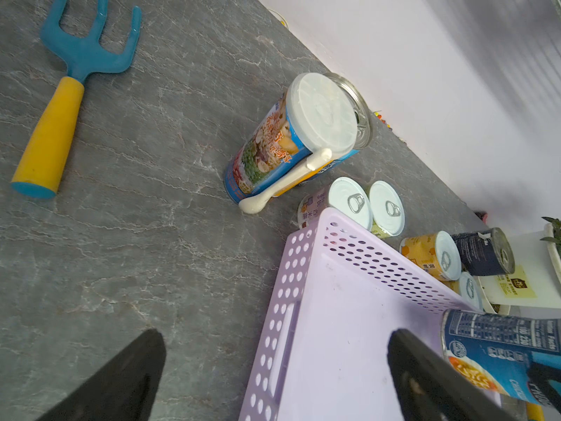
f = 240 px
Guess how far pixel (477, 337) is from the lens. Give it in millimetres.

Around 287 mm

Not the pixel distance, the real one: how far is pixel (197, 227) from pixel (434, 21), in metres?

Around 0.487 m

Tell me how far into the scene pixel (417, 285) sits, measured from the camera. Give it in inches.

Around 13.5 in

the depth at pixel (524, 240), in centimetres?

Around 49.0 cm

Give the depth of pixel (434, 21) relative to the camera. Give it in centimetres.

Around 39.8 cm

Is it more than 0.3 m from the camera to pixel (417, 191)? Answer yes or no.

Yes

